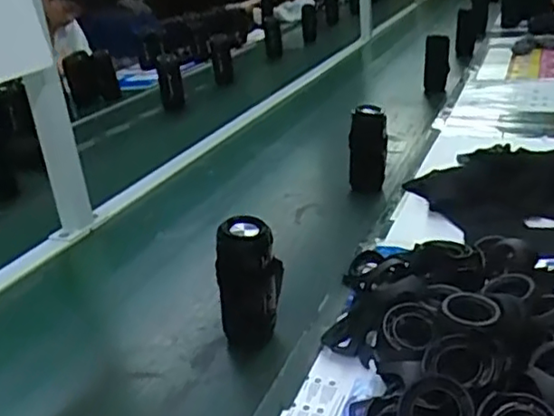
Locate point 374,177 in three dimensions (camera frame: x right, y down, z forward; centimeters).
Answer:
(18.1, -5.7, 119.4)

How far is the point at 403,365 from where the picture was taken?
1.935 ft

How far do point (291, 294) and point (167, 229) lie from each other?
11.37 inches

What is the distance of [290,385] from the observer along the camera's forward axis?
2.190 ft

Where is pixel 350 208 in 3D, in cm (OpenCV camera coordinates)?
(14.0, 0.0, 121.5)

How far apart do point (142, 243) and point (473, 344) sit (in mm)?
685

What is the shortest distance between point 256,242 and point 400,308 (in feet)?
0.59

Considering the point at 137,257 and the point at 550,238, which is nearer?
the point at 550,238

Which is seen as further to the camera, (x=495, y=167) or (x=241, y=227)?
(x=495, y=167)

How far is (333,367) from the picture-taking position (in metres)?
0.69

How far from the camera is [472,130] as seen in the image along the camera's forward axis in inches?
57.94

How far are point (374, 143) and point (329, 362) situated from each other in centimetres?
54.5

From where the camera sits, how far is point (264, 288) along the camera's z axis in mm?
758

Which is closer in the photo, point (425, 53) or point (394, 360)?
point (394, 360)

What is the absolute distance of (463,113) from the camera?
1.60 m

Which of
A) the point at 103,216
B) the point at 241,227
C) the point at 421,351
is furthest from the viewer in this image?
the point at 103,216

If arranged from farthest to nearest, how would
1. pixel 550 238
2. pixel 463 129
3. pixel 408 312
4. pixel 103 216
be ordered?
1. pixel 463 129
2. pixel 103 216
3. pixel 550 238
4. pixel 408 312

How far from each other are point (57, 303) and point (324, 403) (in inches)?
20.94

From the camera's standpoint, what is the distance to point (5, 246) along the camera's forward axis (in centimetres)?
130.0

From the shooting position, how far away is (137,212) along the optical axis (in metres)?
1.18

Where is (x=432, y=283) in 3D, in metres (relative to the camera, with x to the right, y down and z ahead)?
(0.173, 0.084, 0.708)

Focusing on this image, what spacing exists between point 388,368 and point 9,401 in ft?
1.88

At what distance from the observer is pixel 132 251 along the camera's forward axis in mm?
1124
